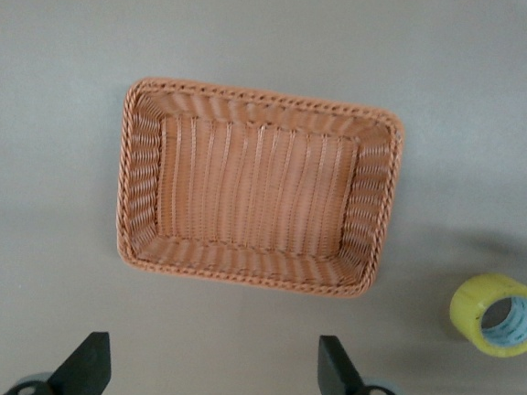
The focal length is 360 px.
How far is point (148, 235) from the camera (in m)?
0.51
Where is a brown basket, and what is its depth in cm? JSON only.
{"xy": [251, 186], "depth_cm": 51.0}
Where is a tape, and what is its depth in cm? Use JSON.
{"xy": [483, 293], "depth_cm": 49.8}
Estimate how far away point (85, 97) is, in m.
0.49
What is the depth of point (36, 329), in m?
0.57
